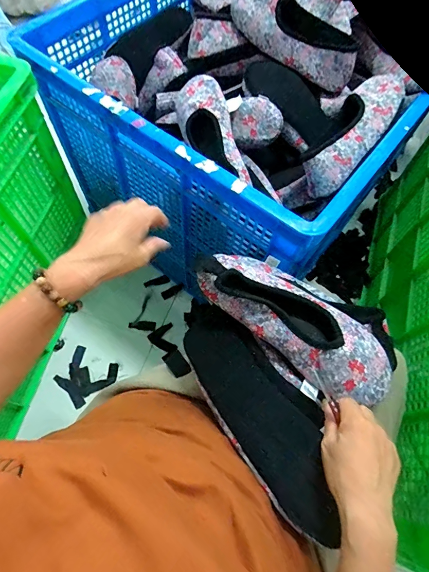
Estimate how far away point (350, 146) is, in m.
0.593
